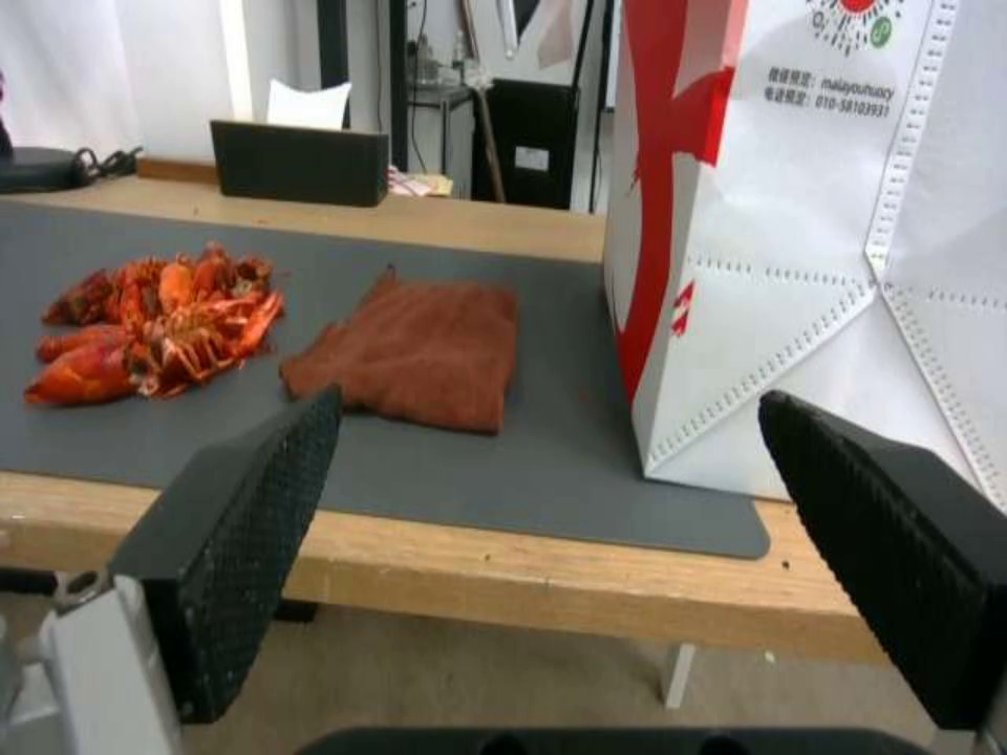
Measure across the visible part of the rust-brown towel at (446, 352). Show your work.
Physical span ≈ 14.1 cm
Edge pixels: (323, 330), (514, 365)
Apparent span = sqrt((514 - 323)^2 + (365 - 330)^2) = 194 px
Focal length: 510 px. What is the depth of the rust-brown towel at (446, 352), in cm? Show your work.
Depth = focal length * physical span / apparent span = 510 * 14.1 / 194 = 37.1 cm
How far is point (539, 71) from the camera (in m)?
2.677
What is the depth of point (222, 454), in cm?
9.1
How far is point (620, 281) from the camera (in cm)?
36.1
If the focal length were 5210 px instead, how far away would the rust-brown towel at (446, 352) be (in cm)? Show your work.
Depth = focal length * physical span / apparent span = 5210 * 14.1 / 194 = 378.7 cm
